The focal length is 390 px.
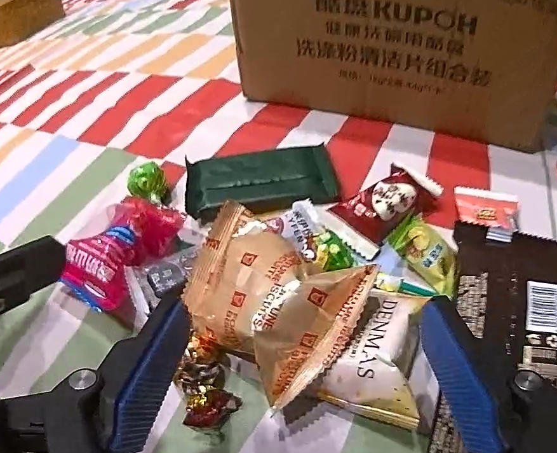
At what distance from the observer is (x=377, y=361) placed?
0.125 m

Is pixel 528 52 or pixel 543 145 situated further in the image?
pixel 543 145

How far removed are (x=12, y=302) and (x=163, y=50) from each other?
1.236ft

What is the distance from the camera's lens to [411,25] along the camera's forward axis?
0.201 meters

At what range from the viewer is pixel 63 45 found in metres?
0.496

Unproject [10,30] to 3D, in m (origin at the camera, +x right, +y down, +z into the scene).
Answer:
(-0.534, -0.363, 0.561)

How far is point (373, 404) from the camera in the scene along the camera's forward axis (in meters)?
0.125

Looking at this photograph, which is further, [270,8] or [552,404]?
[270,8]

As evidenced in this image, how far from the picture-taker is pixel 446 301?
104mm

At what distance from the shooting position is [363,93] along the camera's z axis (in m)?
0.254

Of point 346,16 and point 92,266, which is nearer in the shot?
point 92,266

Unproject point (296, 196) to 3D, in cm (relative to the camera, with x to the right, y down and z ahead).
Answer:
(1.0, -1.6, 21.6)

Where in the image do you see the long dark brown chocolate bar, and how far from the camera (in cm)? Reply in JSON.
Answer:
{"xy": [509, 294], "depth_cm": 13.9}

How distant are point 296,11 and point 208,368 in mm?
213

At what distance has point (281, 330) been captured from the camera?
131mm

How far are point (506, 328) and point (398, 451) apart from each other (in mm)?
63

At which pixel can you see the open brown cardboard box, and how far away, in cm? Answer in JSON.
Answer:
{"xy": [401, 23], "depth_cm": 20.3}

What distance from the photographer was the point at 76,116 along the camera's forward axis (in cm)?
32.0

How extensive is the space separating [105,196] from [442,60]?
0.761 feet

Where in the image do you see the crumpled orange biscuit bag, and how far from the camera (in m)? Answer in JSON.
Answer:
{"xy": [261, 284], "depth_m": 0.138}
